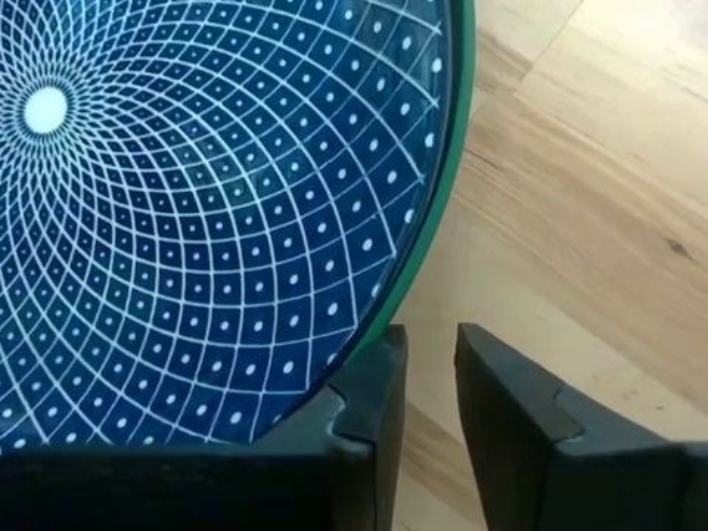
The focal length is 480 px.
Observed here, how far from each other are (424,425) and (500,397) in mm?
56

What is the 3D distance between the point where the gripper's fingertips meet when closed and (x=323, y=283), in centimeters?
3.3

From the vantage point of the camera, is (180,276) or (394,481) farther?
(180,276)

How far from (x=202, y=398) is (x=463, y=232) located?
0.082m

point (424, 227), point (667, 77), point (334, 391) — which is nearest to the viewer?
point (334, 391)

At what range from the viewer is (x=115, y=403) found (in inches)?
5.29

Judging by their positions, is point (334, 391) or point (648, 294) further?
point (648, 294)

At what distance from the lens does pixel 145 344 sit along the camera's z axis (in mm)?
137

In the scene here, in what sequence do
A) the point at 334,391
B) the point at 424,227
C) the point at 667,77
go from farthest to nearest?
the point at 667,77 > the point at 424,227 > the point at 334,391

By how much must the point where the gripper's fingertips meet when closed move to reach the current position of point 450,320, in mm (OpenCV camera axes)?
(5, -3, 21)

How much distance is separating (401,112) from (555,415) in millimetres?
77

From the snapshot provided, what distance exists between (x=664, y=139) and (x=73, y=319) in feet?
0.572

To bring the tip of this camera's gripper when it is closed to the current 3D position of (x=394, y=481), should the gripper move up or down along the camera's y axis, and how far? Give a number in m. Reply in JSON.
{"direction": "down", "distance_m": 0.022}

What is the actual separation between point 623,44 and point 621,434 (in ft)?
0.400

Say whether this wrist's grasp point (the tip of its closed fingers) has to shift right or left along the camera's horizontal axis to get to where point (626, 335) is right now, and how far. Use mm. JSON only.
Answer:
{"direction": "right", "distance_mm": 49}

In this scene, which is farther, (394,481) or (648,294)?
(648,294)

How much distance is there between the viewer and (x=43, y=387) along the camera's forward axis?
14.1 centimetres

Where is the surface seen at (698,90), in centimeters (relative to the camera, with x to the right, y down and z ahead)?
(9.6, -4.9, 12.5)

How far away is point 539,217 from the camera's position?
12.8cm

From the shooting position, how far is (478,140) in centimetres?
13.6

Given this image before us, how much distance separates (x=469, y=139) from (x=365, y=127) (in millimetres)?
36

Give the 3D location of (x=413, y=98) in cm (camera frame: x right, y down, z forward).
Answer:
(1.4, -3.9, 11.1)

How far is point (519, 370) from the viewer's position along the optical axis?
0.255ft

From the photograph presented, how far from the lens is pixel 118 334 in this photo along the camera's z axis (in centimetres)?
14.0

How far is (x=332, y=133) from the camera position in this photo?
12.4 cm

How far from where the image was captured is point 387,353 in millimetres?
87

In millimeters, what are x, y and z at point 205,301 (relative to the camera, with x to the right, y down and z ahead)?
(-40, 10, 134)
